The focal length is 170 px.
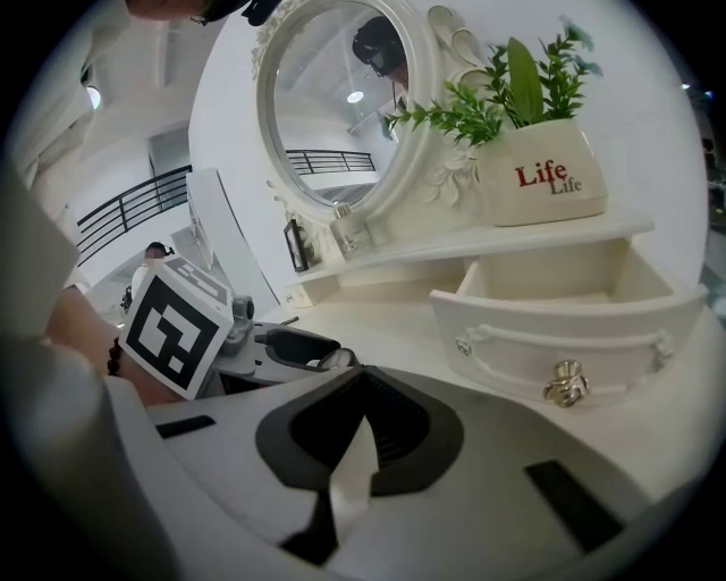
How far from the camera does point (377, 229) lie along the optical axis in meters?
0.329

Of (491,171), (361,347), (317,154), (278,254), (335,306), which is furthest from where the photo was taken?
(317,154)

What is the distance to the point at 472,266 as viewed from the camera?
0.134 m

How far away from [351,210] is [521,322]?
306 millimetres

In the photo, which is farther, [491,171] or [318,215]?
[318,215]

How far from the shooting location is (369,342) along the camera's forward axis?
0.731 feet

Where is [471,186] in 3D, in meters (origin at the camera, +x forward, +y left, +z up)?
(0.199, -0.148, 0.139)

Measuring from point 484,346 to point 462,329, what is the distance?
0.058 ft

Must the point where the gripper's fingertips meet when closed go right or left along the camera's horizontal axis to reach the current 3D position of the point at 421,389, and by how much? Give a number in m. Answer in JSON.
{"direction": "right", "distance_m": 0.034}

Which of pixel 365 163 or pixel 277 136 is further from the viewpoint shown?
pixel 365 163

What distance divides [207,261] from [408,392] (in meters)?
2.305

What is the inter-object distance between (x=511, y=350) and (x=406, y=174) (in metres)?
0.266

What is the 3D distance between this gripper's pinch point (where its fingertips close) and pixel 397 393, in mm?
40

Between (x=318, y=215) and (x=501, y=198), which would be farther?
(x=318, y=215)

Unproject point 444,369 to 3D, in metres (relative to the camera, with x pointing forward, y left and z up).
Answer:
(0.138, -0.071, -0.076)

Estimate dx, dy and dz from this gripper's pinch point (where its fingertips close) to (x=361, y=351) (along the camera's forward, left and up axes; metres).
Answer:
(0.105, -0.001, -0.031)

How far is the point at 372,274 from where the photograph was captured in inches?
16.42

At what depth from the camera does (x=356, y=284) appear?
474 millimetres

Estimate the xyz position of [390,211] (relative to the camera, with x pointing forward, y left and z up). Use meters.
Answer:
(0.297, -0.046, 0.136)

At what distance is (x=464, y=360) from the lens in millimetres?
111

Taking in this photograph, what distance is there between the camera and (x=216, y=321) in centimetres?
7.5

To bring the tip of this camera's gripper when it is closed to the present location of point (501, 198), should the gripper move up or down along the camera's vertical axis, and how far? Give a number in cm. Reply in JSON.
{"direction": "up", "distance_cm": 12.8}

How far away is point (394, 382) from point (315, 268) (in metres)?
0.415

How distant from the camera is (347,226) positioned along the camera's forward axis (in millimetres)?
298

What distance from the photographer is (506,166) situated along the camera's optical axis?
9.7 centimetres

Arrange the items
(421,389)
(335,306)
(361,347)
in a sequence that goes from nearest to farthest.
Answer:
(421,389)
(361,347)
(335,306)

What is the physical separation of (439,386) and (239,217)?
1.422 m
